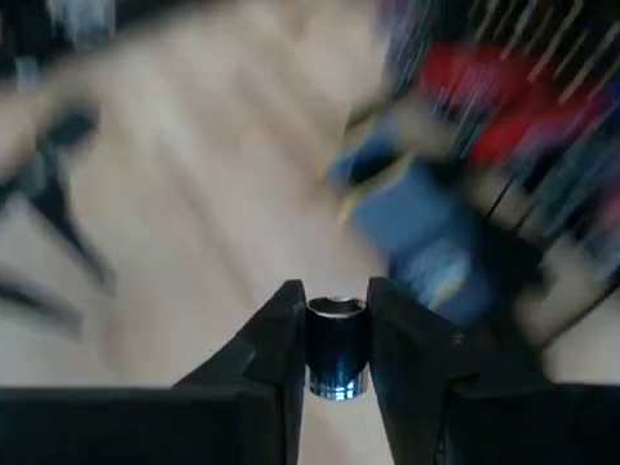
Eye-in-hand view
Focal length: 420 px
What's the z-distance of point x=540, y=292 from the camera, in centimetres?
32.7 cm
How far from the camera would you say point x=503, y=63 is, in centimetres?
26.0 cm
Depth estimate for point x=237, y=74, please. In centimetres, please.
46.3 cm
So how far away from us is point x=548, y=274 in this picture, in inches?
13.2 in
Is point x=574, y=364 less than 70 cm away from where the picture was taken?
yep
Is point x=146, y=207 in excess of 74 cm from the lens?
nope
